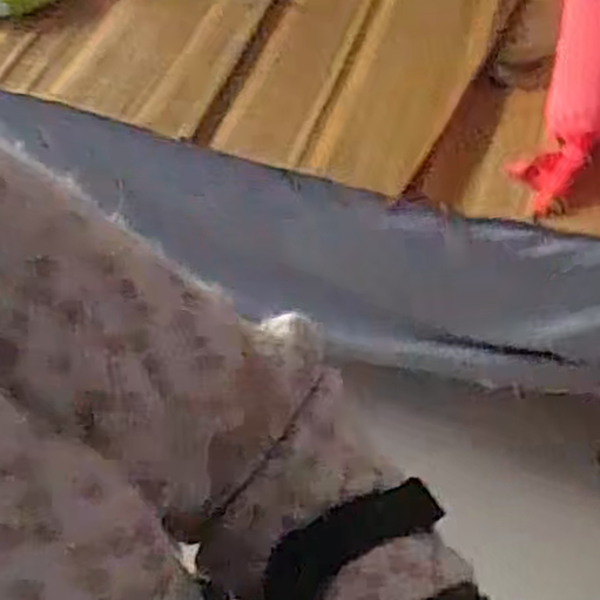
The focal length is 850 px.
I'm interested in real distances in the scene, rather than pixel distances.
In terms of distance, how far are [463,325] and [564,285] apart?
0.179 m

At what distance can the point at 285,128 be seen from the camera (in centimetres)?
138.0

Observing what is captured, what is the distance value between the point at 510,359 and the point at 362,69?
510 mm

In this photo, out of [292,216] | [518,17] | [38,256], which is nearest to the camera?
[38,256]

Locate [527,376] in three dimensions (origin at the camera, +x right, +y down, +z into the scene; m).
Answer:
(0.350, 0.116, 1.285)

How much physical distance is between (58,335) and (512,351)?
109.3 cm

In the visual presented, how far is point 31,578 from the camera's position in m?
0.210

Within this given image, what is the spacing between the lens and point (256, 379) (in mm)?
325

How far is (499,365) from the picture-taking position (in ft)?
4.253

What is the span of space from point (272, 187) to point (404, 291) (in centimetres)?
23.1

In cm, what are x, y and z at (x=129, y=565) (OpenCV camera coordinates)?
(-4.4, 6.8, 22.5)

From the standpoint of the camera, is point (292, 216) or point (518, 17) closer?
point (292, 216)

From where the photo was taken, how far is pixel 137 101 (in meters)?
1.112

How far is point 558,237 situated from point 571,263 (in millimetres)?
42

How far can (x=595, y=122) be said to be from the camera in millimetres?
1103

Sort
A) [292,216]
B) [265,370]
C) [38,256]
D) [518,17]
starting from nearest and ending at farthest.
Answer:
[38,256]
[265,370]
[292,216]
[518,17]

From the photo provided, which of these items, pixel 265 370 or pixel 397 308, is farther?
pixel 397 308

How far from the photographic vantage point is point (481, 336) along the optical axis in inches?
48.00

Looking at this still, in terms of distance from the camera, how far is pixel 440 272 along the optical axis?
3.675 feet

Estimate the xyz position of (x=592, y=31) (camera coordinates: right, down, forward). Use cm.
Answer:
(41.4, -38.0, 116.5)

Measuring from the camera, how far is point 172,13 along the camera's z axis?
1.221m

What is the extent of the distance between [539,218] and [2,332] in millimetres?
893
